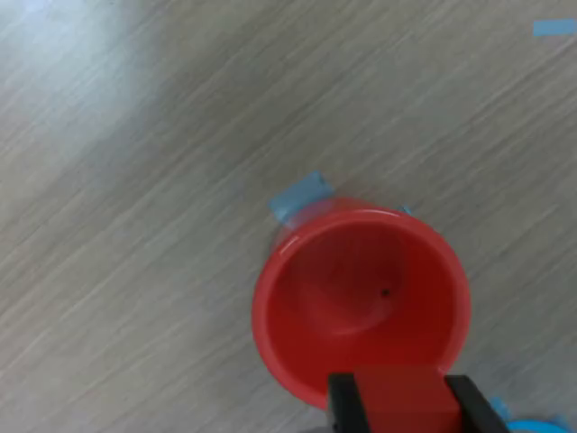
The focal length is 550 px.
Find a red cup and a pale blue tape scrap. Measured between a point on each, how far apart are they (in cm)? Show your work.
Red cup: pixel (361, 286), depth ≈ 30.9 cm
Pale blue tape scrap: pixel (313, 188), depth ≈ 30.2 cm
Offset in the image plane ≈ 6.1 cm
Depth offset = 30.9 − 30.2 = 0.7 cm
Distance = √(offset in the image plane² + depth offset²) = √(6.1² + 0.7²) = 6.1 cm
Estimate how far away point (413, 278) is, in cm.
29.1
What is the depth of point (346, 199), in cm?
29.0
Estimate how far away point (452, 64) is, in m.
0.292
